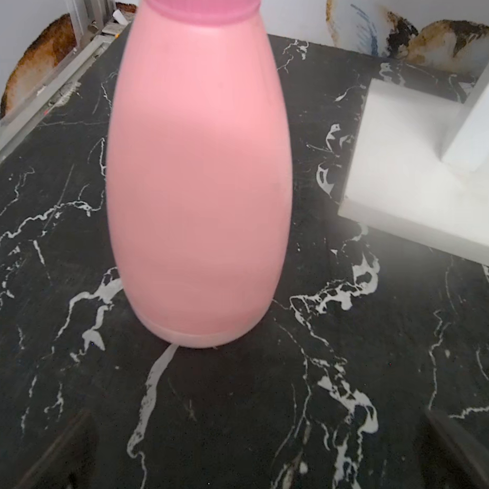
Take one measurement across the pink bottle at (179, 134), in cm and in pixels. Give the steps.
Physical size ≈ 5.5 cm
Endpoints: (108, 134), (289, 134)
Apparent size = 289 − 108 = 181 px
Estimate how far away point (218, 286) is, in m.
0.13
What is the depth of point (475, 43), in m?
0.36
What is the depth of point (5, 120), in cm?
31.5
